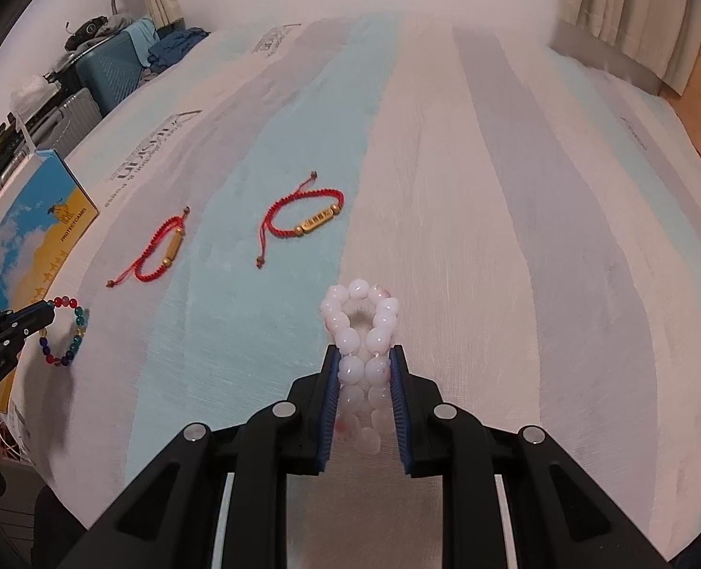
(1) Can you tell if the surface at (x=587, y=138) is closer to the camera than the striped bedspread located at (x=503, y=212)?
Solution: no
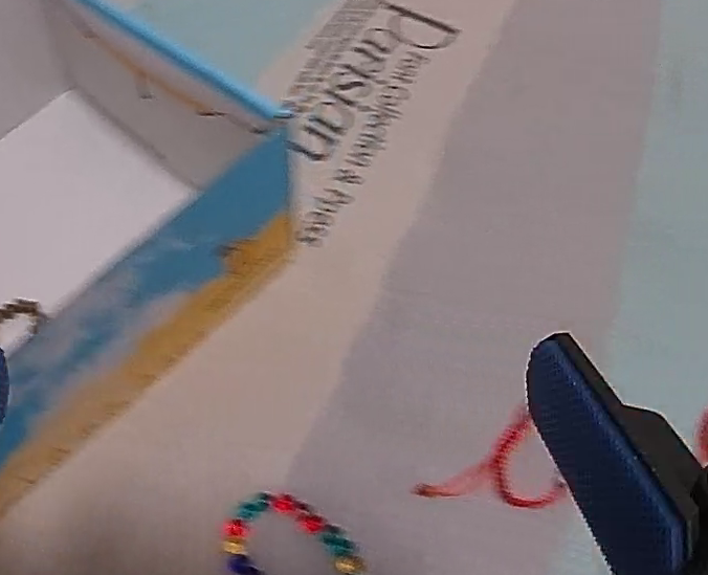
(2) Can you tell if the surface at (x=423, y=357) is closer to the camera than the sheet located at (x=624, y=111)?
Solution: yes
